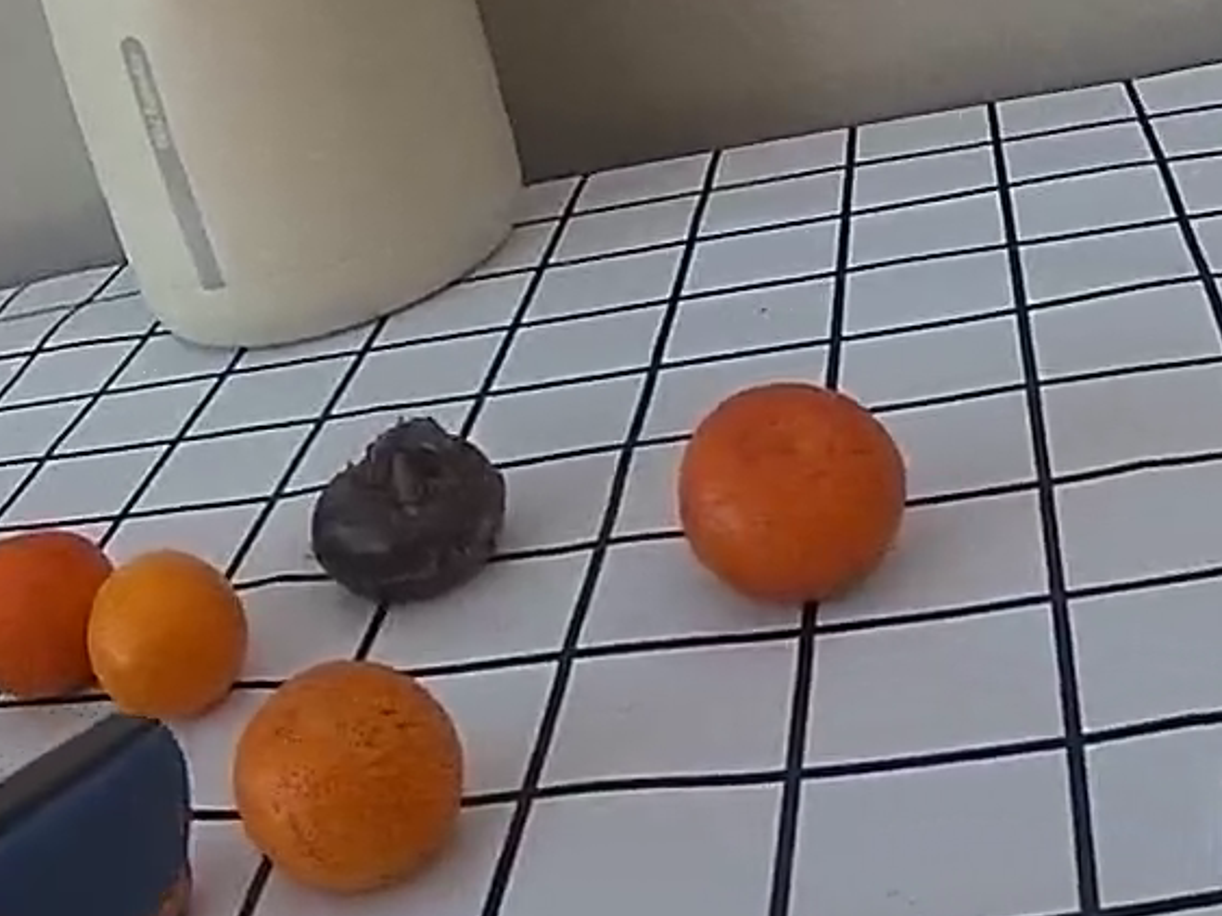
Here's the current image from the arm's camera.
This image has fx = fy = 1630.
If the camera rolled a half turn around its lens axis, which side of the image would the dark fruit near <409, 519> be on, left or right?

right

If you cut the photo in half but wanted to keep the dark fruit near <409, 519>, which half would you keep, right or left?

left

